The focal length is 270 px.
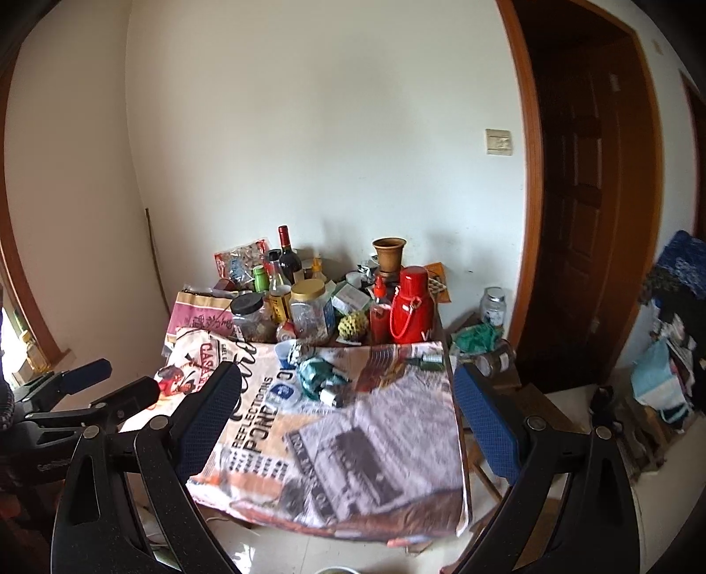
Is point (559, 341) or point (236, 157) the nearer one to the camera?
point (236, 157)

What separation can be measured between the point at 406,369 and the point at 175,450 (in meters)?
0.580

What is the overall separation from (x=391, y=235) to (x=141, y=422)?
0.931 metres

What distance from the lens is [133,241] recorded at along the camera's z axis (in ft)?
3.034

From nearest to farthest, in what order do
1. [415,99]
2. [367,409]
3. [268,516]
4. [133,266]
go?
1. [268,516]
2. [367,409]
3. [415,99]
4. [133,266]

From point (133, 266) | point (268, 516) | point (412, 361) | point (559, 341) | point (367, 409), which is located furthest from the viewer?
point (559, 341)

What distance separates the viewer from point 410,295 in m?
0.585

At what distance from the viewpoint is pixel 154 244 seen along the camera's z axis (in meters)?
1.037

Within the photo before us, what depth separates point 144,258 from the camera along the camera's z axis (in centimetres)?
100.1

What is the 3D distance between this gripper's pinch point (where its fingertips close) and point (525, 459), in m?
0.091

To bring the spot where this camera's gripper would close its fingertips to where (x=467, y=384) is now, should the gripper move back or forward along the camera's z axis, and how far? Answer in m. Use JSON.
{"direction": "back", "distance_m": 0.030}

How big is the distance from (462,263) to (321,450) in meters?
0.750

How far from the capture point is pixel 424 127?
2.286 feet

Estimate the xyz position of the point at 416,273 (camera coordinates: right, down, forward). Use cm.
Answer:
(15.4, -3.9, 57.3)

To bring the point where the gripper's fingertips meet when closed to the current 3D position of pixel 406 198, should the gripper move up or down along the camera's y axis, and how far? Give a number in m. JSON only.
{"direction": "up", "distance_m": 0.334}

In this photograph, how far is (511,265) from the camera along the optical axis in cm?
85.4

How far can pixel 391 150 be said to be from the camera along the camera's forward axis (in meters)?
0.753

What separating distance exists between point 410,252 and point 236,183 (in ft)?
2.182

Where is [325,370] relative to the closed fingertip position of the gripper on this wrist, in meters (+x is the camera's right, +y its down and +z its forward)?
(-0.040, 0.122, 0.406)

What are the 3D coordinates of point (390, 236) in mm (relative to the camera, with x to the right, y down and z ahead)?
(151, -186, 887)

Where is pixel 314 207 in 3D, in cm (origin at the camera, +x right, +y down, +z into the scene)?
(-10.2, -28.1, 87.9)

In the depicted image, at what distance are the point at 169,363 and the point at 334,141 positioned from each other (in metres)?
0.841

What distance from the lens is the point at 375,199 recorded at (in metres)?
0.838

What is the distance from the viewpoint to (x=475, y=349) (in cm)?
80.6

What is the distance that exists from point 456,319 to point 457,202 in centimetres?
44.6

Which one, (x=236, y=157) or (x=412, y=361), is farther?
(x=236, y=157)

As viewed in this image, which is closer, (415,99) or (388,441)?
(388,441)
